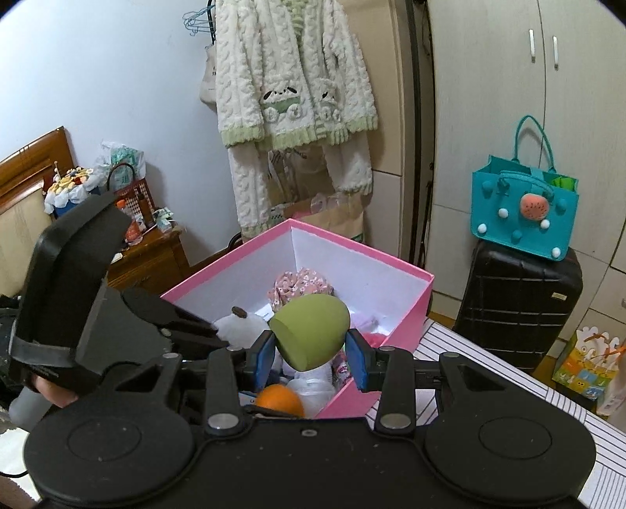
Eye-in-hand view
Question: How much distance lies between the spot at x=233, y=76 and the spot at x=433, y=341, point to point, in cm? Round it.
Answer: 79 centimeters

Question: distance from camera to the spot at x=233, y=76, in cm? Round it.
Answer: 66 centimeters

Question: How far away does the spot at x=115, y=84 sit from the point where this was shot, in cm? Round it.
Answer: 85 centimeters

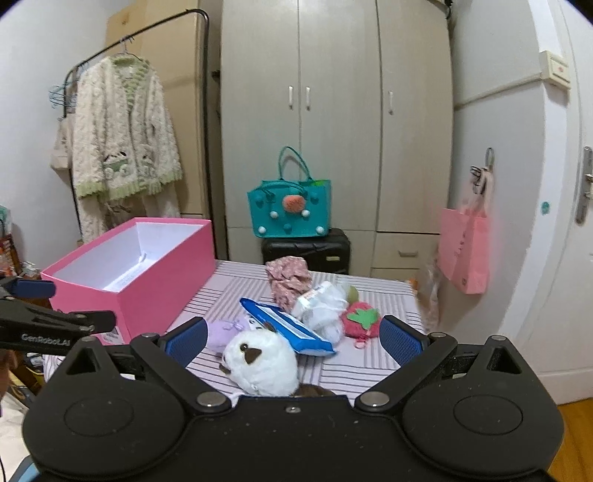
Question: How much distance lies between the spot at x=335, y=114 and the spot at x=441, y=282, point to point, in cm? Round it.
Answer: 89 centimeters

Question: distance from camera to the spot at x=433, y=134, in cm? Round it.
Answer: 102 centimeters

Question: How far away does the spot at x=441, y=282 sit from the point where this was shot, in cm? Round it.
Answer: 115 centimeters

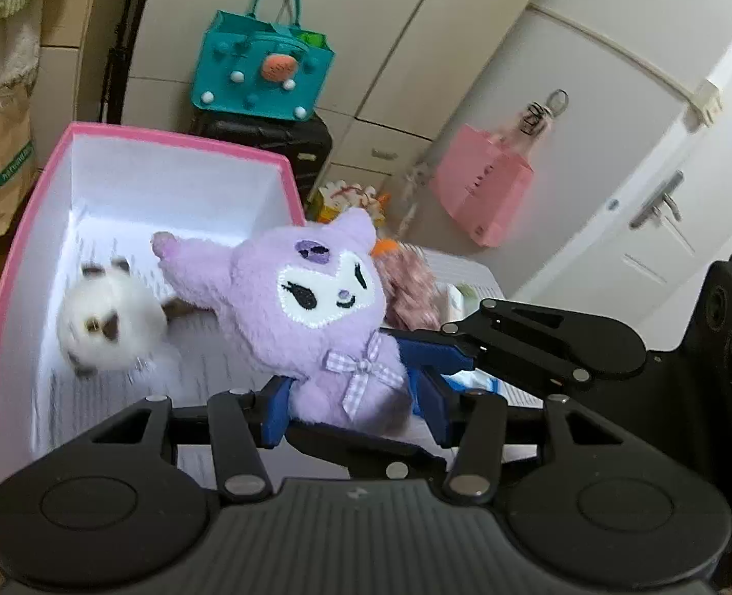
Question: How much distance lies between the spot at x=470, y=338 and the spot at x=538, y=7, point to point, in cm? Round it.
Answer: 133 centimeters

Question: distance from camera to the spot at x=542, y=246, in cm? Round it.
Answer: 93 centimeters

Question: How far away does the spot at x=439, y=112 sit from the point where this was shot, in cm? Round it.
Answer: 119 centimeters

